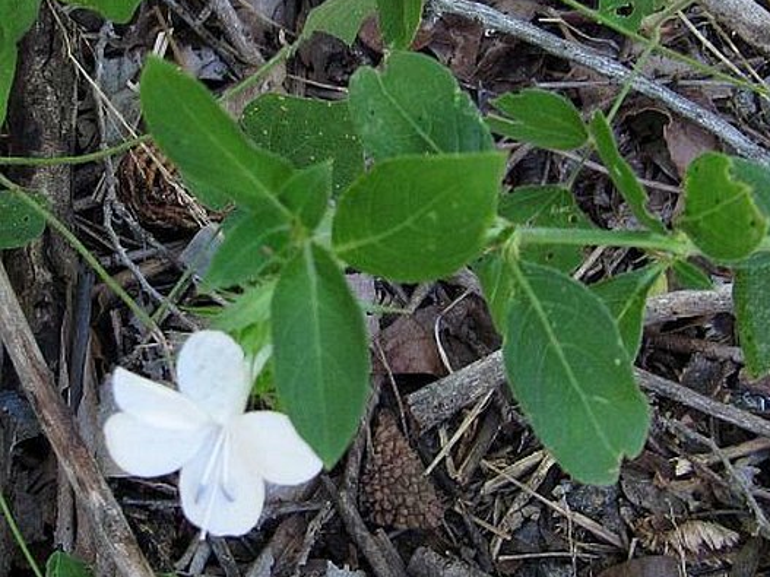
Prompt: How far is the white flower near (206,436) from where the picture was taken (m)? Digits only.
Response: 0.350

Prompt: does the small green leaf near (319,351) sit closer to the lens than the surface at (31,257) does
Reply YES or NO.
Response: YES

Prompt: What distance is there between the small green leaf near (319,351) and the white flower near (206,436) (m)? Digits only.
Response: 0.033

Prompt: Let me know whether the white petal near (151,444) is farther from the camera than 0.7 m. Reply YES or NO.
Response: NO

Prompt: Estimate how far from the lens the surface at (349,159) is. Measure in m. Digits only.
Response: 0.443

Prompt: Need depth of the surface at (288,452) from the camera. Measure in m. Digits only.
Response: 0.344

Prompt: How far is the surface at (288,452) away from the white petal near (151,444) (m)? Digits only.
Response: 0.027

